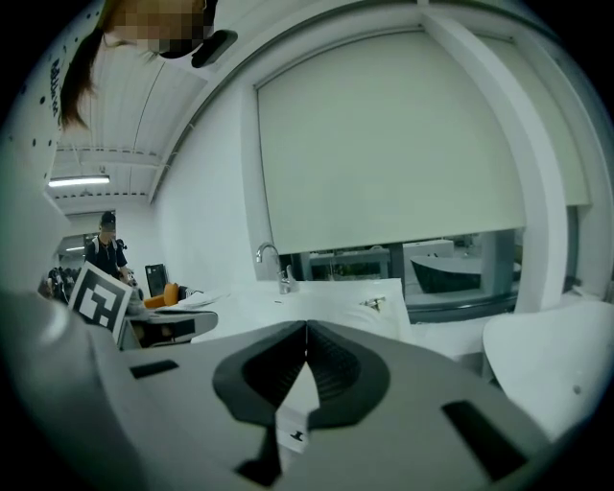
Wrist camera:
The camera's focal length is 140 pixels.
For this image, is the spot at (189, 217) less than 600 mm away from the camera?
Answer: No
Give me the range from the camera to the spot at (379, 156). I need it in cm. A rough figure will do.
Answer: 61 cm
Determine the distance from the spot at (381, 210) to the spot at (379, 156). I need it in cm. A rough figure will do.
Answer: 28 cm
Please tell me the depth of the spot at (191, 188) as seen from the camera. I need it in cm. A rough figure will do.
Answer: 122 cm
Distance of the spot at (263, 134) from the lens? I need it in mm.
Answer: 924 mm
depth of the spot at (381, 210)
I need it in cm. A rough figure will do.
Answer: 65 cm
